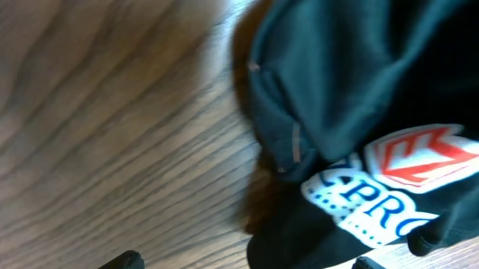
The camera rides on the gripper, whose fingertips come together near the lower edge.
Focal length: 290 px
Operator: Across and up/down, how far is the black fabric located at 377,68 from where the TCP is pointing? A rough figure will do.
Robot: 3 centimeters to the right and 6 centimeters up.
